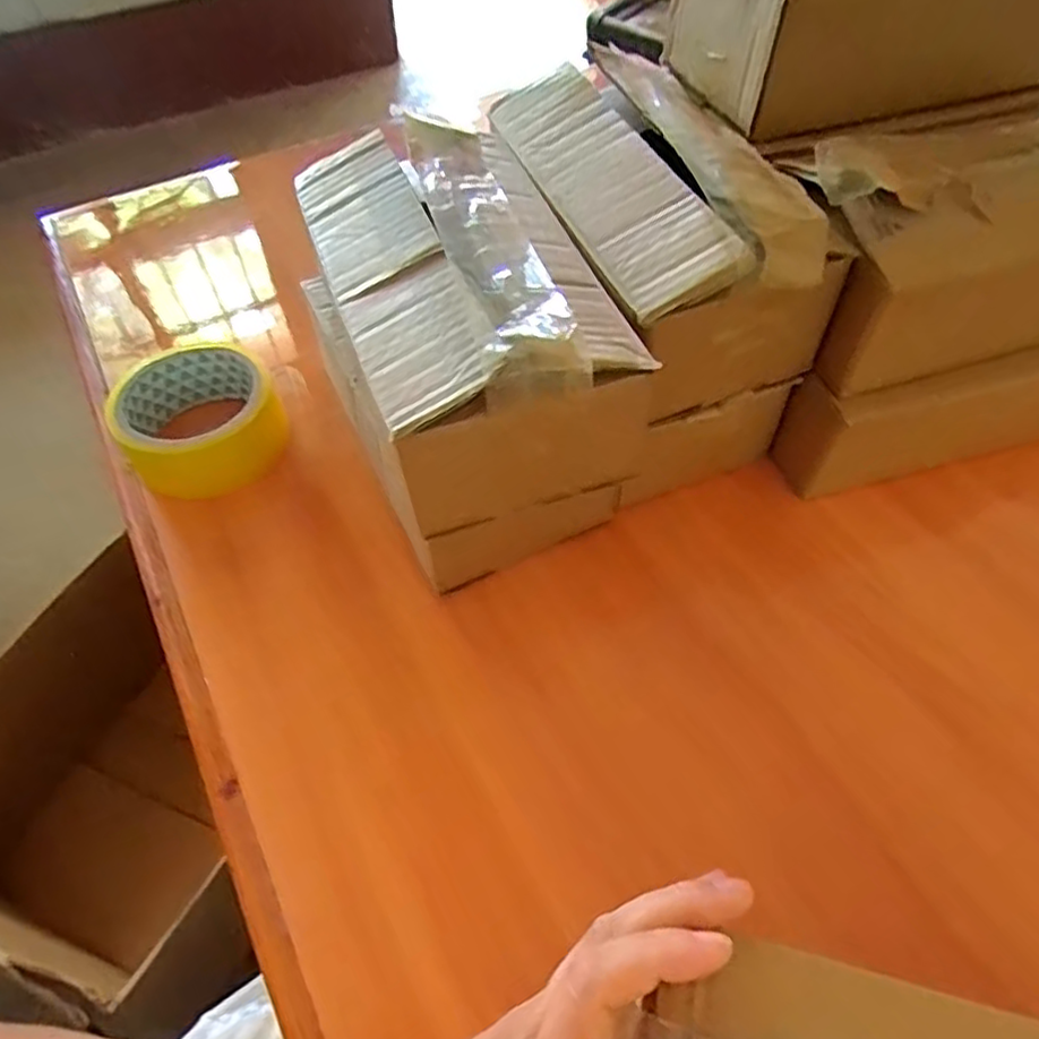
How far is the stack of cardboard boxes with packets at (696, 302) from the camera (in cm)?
41.9
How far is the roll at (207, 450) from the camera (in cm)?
45.0
